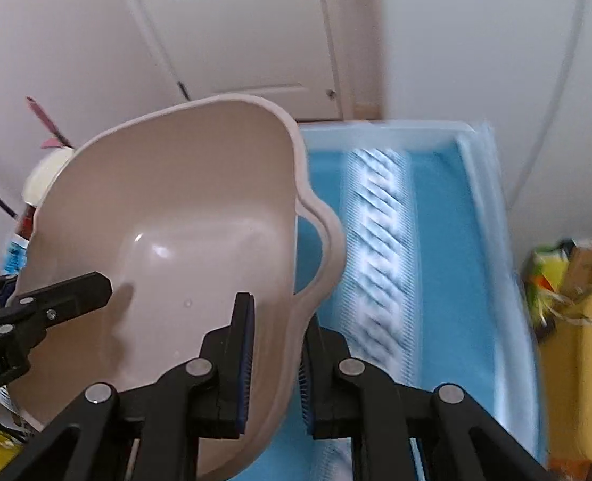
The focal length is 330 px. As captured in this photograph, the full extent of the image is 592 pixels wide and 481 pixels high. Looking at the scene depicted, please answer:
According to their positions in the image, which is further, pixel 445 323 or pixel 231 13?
pixel 231 13

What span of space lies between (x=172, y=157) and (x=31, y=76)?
956 millimetres

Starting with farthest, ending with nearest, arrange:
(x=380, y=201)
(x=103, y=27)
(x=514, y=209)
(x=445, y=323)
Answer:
1. (x=103, y=27)
2. (x=514, y=209)
3. (x=380, y=201)
4. (x=445, y=323)

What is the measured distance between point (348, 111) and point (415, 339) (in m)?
1.287

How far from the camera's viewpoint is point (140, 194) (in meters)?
0.168

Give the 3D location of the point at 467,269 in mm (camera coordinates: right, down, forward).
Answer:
(153, 28, 263)

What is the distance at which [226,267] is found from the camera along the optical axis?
158mm

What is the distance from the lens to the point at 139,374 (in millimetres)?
146

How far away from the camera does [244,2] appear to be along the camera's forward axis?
947 mm

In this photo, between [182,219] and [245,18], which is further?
[245,18]

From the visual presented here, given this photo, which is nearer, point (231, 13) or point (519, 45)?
point (519, 45)

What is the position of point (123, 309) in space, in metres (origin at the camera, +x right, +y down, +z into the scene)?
(-0.096, 0.040, 0.163)

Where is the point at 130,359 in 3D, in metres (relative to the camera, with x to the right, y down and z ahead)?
(-0.087, 0.065, 0.151)

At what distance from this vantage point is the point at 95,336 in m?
0.152

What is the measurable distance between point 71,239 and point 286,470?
219 millimetres

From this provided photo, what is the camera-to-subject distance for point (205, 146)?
0.475 ft

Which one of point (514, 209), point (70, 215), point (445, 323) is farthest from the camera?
point (514, 209)

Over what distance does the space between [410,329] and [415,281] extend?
0.142 feet

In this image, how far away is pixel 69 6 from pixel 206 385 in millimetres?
1235

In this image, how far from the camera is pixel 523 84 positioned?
377 mm

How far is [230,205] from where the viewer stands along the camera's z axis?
164mm

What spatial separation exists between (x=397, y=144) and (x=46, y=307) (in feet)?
1.117

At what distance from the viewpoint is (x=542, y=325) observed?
2.055 feet
